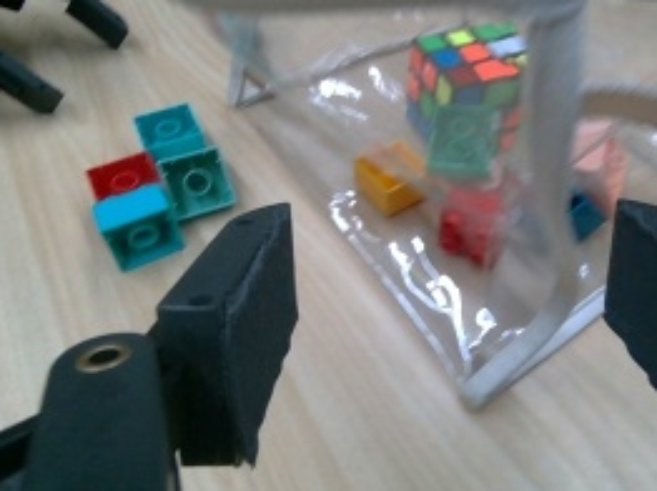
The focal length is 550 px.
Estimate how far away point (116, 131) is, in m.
0.335
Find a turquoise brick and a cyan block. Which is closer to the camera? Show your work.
Turquoise brick: pixel (166, 129), depth ≈ 31.0 cm
Cyan block: pixel (136, 224), depth ≈ 25.5 cm
Depths: 25.5 < 31.0
Closer: cyan block
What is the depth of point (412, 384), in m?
0.235
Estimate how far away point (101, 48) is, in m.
0.394
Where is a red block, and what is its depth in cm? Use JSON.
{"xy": [114, 179], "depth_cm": 27.6}
